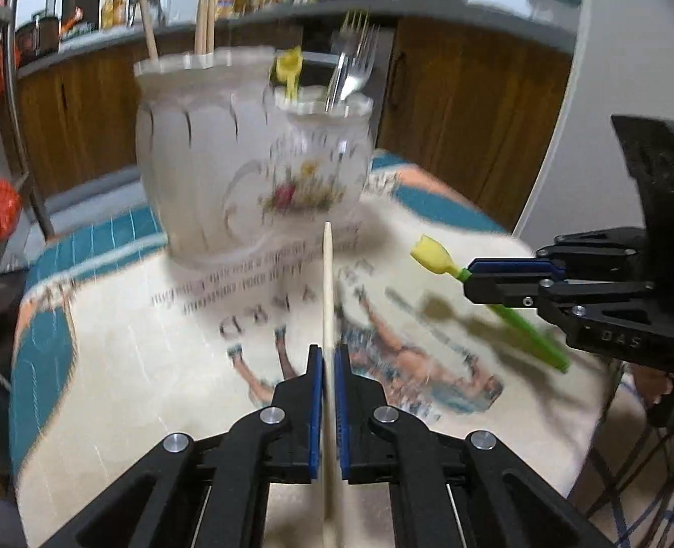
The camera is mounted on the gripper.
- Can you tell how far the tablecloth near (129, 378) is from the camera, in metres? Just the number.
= 0.127
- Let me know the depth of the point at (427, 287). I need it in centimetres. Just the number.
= 20.9
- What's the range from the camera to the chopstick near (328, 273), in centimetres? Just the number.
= 15.8
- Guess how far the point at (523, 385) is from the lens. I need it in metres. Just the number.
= 0.154
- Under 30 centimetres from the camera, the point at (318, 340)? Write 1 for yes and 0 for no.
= 1
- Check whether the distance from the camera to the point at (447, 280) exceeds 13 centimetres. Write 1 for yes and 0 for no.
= 1
